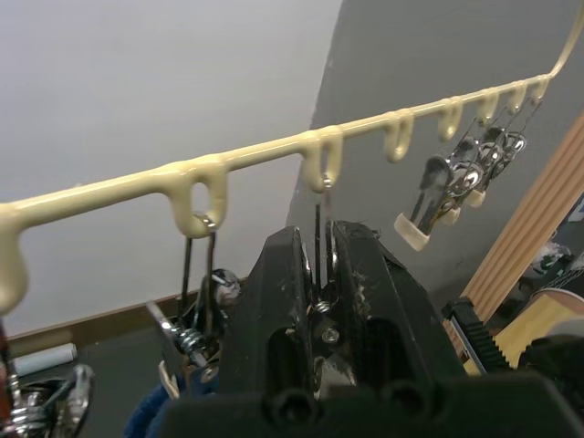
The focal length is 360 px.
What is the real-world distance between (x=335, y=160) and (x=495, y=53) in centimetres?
61.8

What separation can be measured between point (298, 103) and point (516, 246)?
617mm

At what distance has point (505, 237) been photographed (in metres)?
0.410

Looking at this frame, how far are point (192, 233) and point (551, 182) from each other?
39.8cm

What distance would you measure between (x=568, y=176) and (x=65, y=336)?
1.028 m

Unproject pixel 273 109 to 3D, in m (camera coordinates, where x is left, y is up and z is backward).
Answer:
(0.052, 0.252, -0.848)

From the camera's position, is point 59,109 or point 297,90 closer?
point 59,109

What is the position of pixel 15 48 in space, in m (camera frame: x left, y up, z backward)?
(0.433, 0.257, -0.541)

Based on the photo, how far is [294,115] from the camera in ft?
2.911

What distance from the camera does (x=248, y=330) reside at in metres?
0.067

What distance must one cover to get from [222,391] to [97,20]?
0.697m

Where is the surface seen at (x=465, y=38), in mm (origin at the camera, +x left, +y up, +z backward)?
(-295, 306, -612)

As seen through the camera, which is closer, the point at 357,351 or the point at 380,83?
the point at 357,351

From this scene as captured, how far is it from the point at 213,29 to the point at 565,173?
2.030 feet

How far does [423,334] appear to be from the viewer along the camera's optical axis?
0.064m

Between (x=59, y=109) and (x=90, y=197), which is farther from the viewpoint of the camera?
(x=59, y=109)

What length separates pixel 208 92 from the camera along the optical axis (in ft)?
2.427

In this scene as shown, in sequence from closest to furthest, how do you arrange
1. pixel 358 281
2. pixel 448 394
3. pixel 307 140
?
1. pixel 448 394
2. pixel 358 281
3. pixel 307 140

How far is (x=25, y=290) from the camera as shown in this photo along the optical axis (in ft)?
0.304

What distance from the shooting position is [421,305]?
6.9cm

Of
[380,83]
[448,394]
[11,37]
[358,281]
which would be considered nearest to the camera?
[448,394]

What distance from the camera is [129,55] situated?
24.64 inches

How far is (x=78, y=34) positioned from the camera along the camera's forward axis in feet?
1.879
